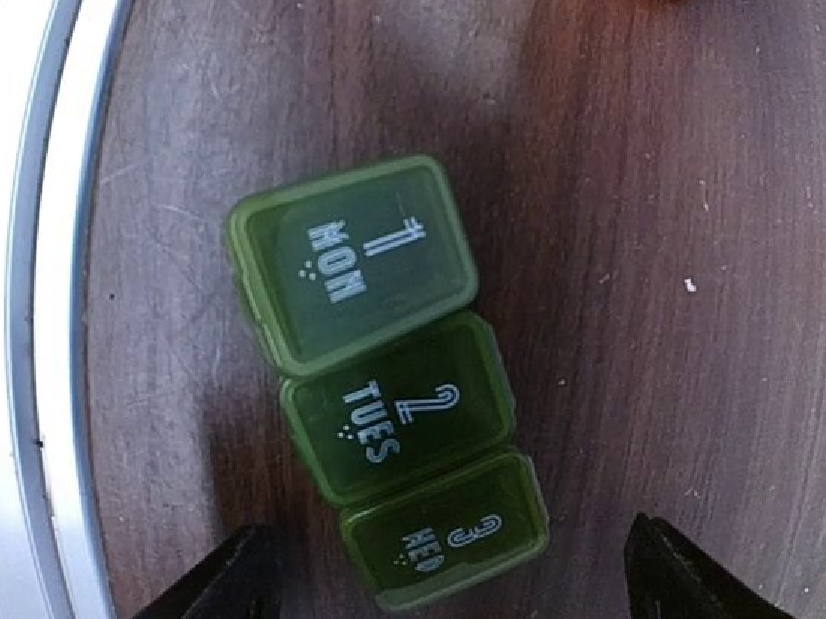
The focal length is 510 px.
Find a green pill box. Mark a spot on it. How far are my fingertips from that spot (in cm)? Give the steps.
Where the fingertips would meet: pixel (454, 553), depth ≈ 9.2 cm
Green pill box: pixel (354, 258), depth ≈ 7.7 cm
Ahead = object depth - fingertip depth = 7.7 - 9.2 = -1.5 cm
Right of the fingertips ≈ -1.6 cm
Down from the fingertips ≈ -5.8 cm
Total distance = sqrt(ahead^2 + right^2 + down^2) = sqrt((-1.5)^2 + (-1.6)^2 + (-5.8)^2) = 6.2 cm
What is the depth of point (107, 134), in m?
0.093
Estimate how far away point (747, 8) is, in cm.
13.9
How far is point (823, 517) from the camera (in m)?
0.167
